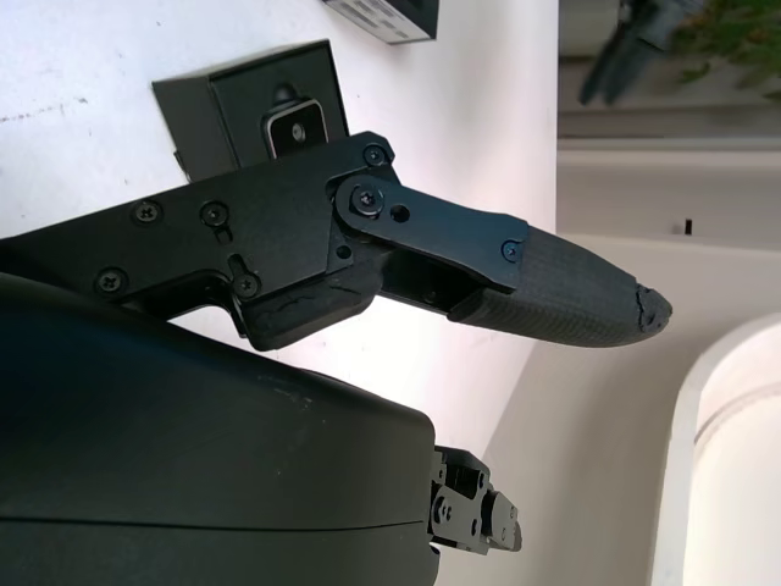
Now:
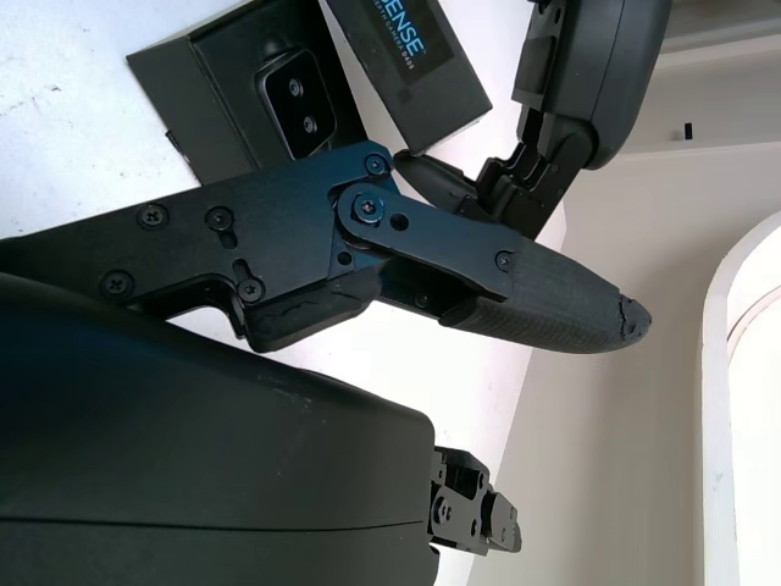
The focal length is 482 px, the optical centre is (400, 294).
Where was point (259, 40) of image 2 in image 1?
[272, 88]
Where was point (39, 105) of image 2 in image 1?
[65, 112]
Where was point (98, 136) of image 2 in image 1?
[112, 145]
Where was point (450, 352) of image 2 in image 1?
[423, 402]
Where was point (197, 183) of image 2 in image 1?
hidden
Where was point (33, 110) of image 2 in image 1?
[59, 115]
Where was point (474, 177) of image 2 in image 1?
hidden
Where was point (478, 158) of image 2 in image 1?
hidden
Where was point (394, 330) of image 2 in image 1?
[367, 370]
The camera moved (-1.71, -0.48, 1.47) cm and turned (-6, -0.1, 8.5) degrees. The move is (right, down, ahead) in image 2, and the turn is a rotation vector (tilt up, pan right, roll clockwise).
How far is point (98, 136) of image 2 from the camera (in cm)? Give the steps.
Match in image 1: (112, 145)
Lens distortion: small
Corrected for the turn = (112, 145) rotated by (6, 0.1, -8.5) degrees = (80, 135)
Disparity in x = 80 - 98 = -18 px
Pixels from centre = 80 - 400 = -320 px
Depth = (focal length · move right - pixels from centre · move ahead) / disparity = (482 · (-1.71) - (-320) · 1.47) / (-18) = (-824.22 - (-470.4)) / (-18) = -353.82 / (-18) = 19.7 cm
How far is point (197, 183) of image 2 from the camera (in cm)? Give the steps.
Match in image 1: hidden, so can't triangulate
Depth ≈ 23.2 cm
